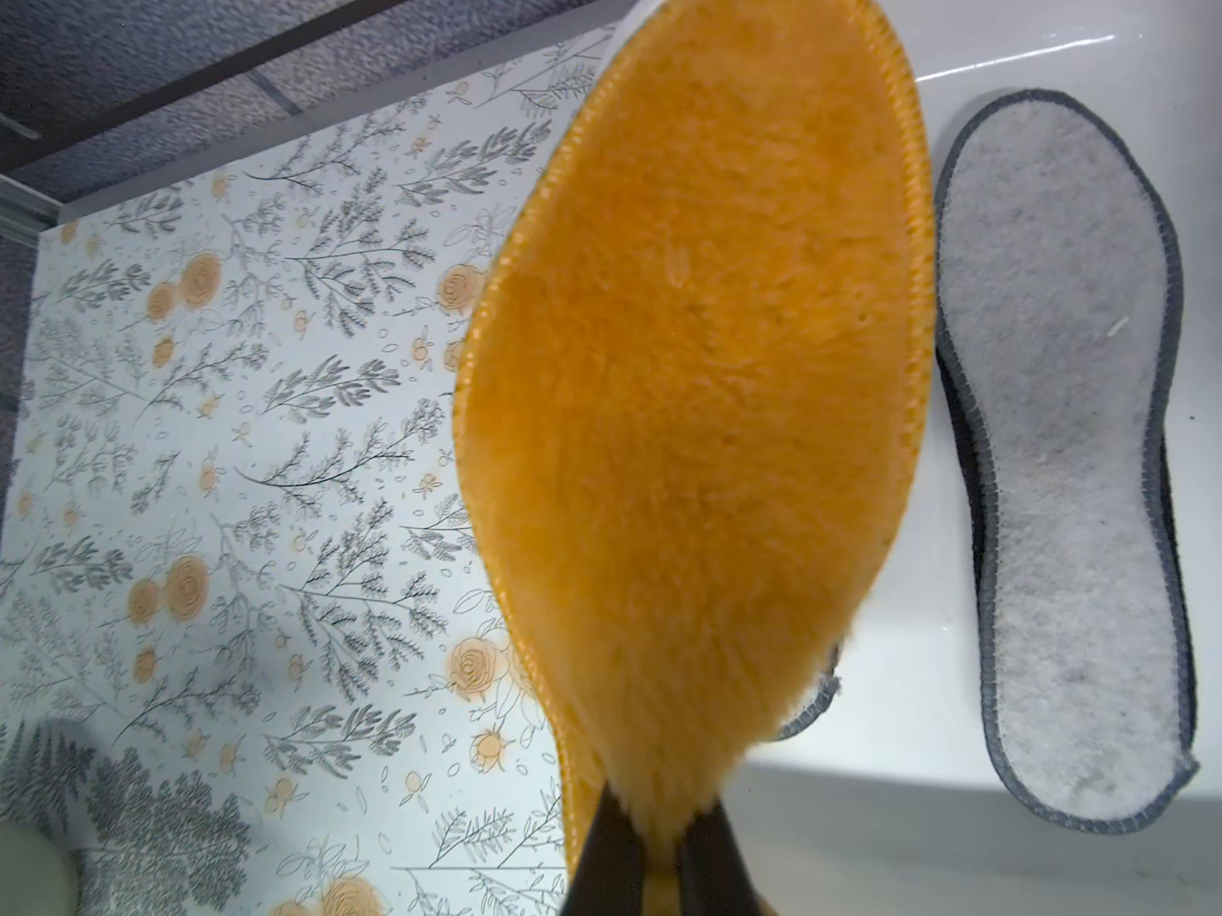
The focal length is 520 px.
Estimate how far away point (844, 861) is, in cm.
21.0
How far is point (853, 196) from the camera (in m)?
0.09
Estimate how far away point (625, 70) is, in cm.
9.1
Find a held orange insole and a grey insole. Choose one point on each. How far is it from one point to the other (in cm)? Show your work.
Held orange insole: pixel (692, 364), depth ≈ 8.3 cm
Grey insole: pixel (1064, 454), depth ≈ 19.3 cm
Difference across the image ≈ 14.6 cm
Depth difference = 19.3 − 8.3 = 11.0 cm
Distance = √(difference across the image² + depth difference²) = √(14.6² + 11.0²) = 18.3 cm
